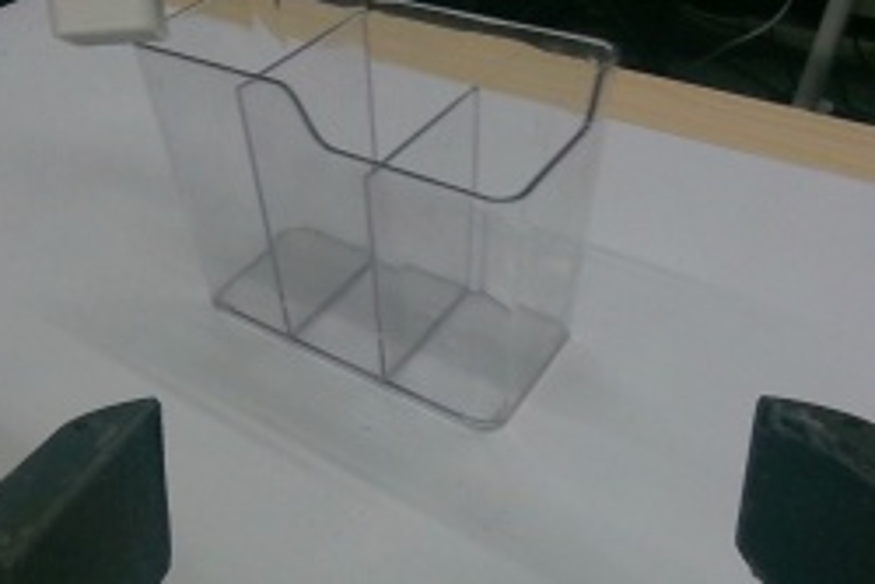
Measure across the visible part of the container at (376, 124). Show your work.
Physical span ≈ 13.1 cm
Edge pixels: (172, 159), (584, 242)
Apparent span = √((584 - 172)² + (242 - 159)²) = 420 px
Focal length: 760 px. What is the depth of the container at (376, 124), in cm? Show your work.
Depth = focal length · physical span / apparent span = 760 · 13.1 / 420 = 23.7 cm
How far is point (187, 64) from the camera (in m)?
0.208
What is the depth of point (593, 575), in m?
0.207
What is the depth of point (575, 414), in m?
0.245
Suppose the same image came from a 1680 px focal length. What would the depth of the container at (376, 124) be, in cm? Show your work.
Depth = focal length · physical span / apparent span = 1680 · 13.1 / 420 = 52.4 cm
